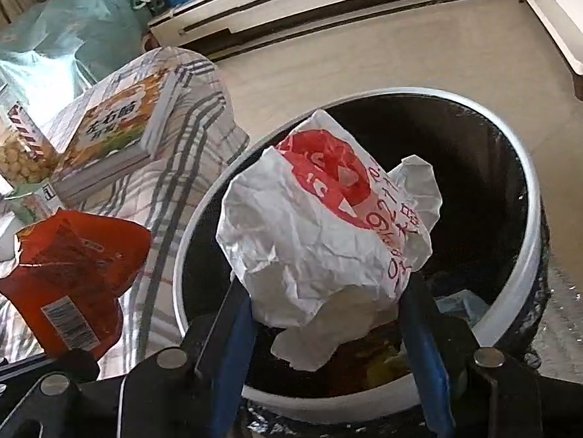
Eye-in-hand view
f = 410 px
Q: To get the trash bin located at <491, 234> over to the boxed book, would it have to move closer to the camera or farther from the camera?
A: farther
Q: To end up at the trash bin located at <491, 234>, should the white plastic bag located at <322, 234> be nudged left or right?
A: right
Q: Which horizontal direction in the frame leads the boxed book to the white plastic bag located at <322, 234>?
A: right
